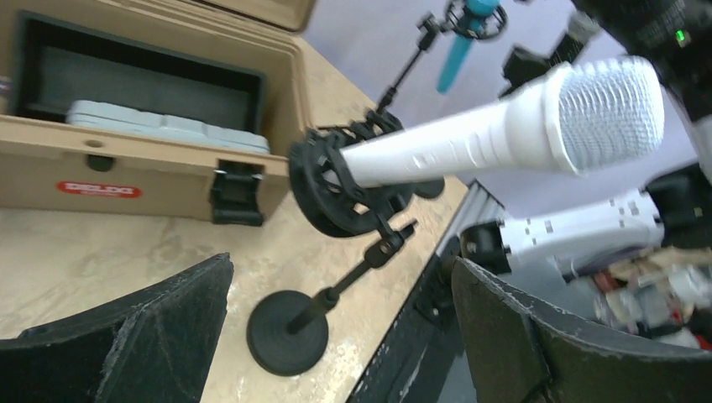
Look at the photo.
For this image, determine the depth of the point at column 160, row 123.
approximately 37.8 cm
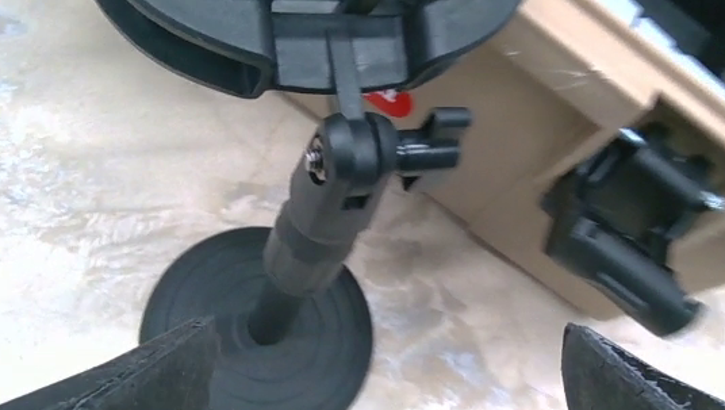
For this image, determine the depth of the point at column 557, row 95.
approximately 21.9 cm
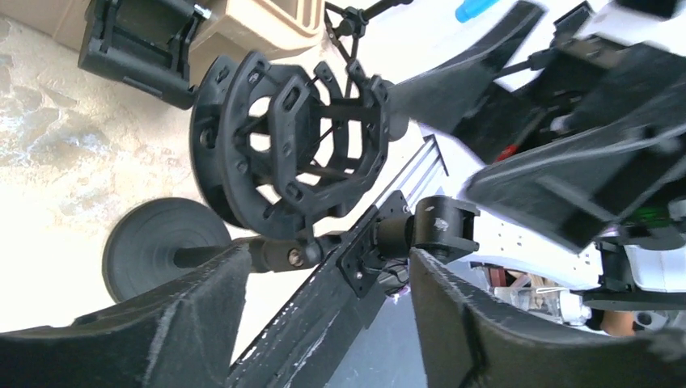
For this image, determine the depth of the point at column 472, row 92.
approximately 23.3 cm
